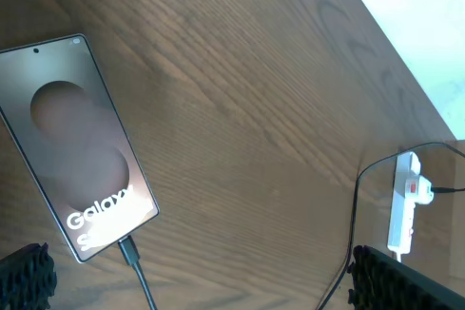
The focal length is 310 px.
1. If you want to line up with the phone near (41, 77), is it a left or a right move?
Left
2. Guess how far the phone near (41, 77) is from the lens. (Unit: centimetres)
22.0 cm
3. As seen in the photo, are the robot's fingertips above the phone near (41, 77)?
No
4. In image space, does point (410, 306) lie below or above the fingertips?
Below
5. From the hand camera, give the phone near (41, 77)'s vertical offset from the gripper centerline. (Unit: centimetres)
Up: 2.5 cm
